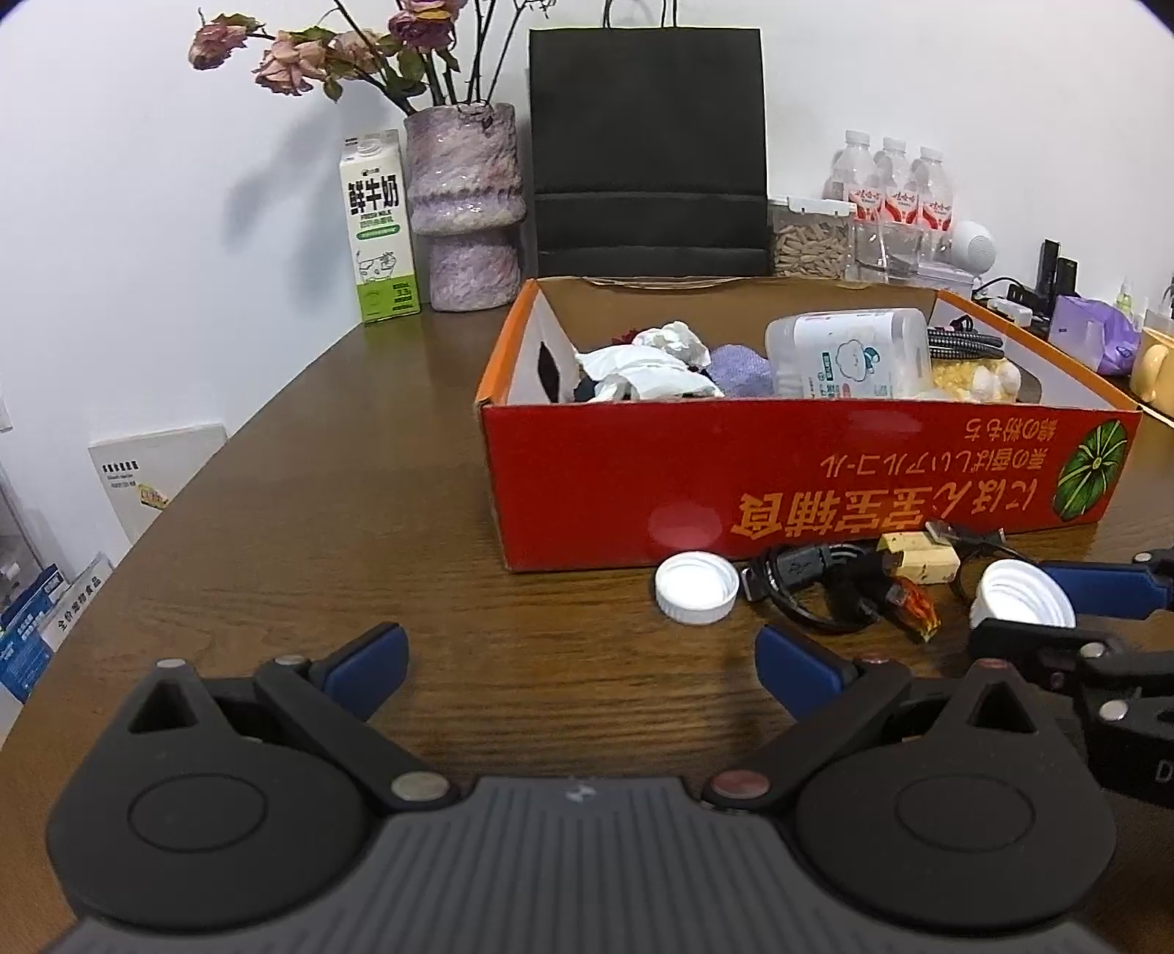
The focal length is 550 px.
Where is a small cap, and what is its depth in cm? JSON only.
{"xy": [695, 588], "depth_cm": 19.1}
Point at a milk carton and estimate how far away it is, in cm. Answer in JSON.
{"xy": [378, 235], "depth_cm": 56.4}
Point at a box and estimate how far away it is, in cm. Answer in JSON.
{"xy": [808, 478], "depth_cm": 18.8}
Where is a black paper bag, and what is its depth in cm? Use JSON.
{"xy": [650, 147], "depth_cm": 50.6}
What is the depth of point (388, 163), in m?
0.523
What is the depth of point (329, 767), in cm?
5.8
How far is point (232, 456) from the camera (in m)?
0.330
